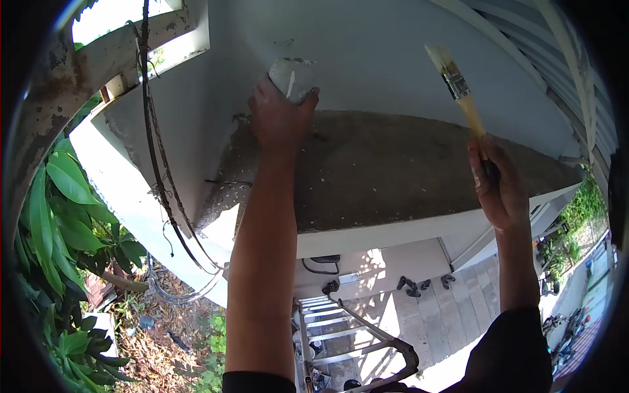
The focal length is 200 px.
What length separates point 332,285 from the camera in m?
2.76

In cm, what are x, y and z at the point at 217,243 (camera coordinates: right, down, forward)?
(-15.1, 6.7, 27.6)

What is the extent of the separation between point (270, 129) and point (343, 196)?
0.17m

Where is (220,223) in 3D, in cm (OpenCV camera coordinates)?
(-15.3, 3.9, 29.6)

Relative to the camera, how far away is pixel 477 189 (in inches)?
7.87

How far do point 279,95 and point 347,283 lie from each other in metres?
3.00

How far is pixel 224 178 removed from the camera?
357 millimetres

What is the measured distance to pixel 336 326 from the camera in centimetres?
242.5

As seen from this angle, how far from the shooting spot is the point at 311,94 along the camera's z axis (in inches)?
13.16

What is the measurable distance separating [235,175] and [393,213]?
0.982 feet

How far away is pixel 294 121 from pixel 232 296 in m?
0.27

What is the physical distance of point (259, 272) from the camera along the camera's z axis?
20.3 cm

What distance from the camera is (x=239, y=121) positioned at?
500mm

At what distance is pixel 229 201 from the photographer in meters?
0.33

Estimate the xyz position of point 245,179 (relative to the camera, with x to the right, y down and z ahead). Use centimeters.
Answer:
(-13.3, -3.7, 36.2)

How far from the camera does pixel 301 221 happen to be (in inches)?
12.11

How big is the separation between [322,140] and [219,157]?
23.4cm

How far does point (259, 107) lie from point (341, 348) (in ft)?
9.95
